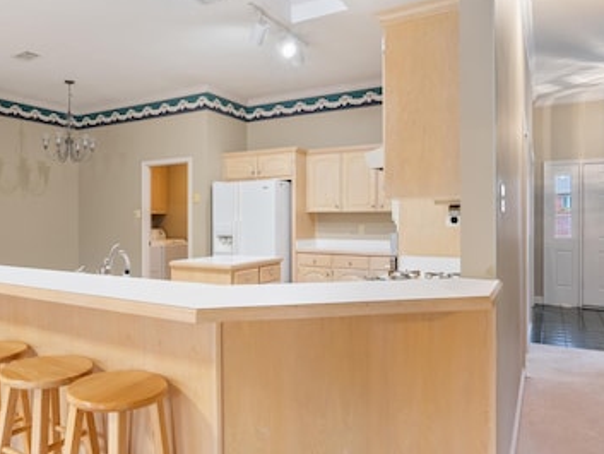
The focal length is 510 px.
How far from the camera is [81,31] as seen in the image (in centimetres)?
379

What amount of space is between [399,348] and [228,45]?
11.3 ft

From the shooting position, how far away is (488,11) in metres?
1.88

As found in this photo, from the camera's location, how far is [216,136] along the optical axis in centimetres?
582

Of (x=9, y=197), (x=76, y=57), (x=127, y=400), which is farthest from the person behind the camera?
(x=9, y=197)

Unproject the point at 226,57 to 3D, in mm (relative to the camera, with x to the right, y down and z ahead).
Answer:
(-709, -1557, 4638)

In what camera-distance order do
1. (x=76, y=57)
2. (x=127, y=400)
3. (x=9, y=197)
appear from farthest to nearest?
(x=9, y=197)
(x=76, y=57)
(x=127, y=400)

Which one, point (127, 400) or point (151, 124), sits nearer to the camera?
point (127, 400)

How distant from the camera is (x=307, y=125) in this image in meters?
6.06

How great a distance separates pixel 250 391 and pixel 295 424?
17 centimetres

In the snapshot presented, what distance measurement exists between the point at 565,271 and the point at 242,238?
4.21 meters

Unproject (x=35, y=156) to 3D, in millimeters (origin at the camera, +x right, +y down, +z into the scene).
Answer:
(-3286, -863, 5847)

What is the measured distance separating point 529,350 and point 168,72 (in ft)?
13.8

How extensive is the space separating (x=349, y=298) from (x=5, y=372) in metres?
1.11

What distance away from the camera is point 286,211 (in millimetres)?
5693

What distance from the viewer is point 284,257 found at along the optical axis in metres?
5.69

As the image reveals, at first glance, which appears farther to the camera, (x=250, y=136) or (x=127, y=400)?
(x=250, y=136)

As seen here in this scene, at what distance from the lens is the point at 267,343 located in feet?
4.87

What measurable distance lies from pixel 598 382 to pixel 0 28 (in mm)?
5051

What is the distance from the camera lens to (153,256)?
624 centimetres

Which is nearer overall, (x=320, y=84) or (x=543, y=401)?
(x=543, y=401)

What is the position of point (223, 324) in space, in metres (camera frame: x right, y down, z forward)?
(-0.23, 0.28, 1.44)

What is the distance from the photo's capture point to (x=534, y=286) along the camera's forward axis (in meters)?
7.29
